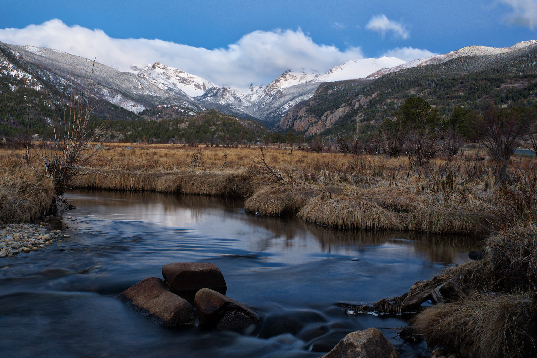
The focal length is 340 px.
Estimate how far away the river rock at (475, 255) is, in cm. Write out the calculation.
Opposite edges: (468, 255), (483, 255)
Real size ≈ 36.3 cm
Size in pixels = 483 − 468 = 15 px
Depth = focal length × real size ÷ size in pixels = 340 × 36.3 ÷ 15 = 822.8 cm
